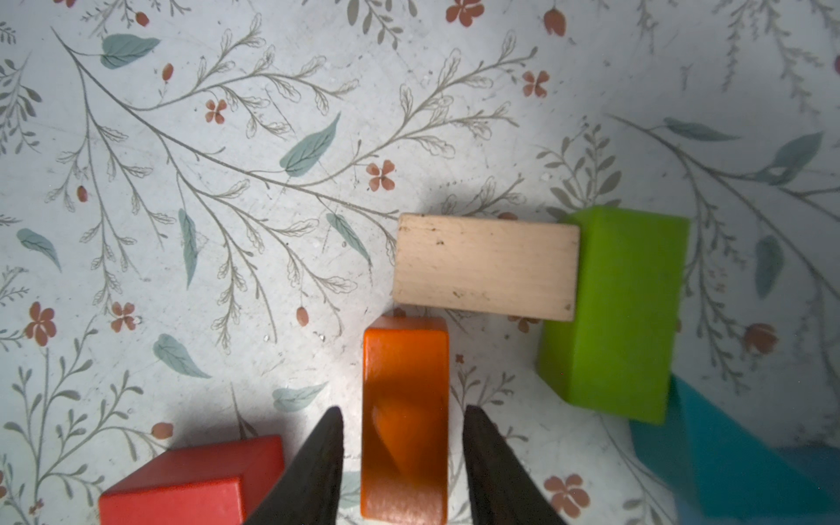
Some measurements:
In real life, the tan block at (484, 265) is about 0.059 m long.
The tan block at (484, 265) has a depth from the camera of 0.098 m.
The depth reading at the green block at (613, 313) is 0.092 m.
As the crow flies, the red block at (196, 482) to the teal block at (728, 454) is 0.173 m.
